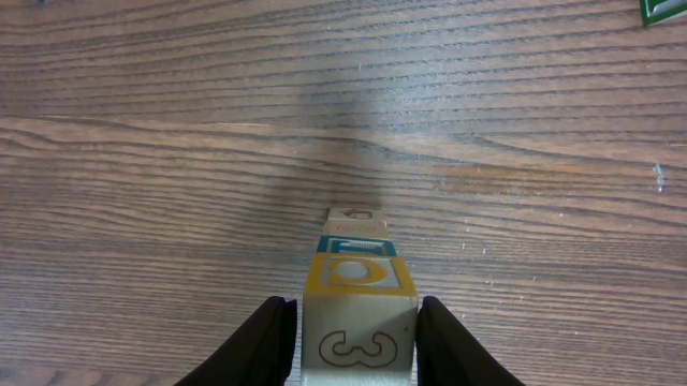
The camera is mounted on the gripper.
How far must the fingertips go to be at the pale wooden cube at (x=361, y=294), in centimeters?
1.5 centimeters.
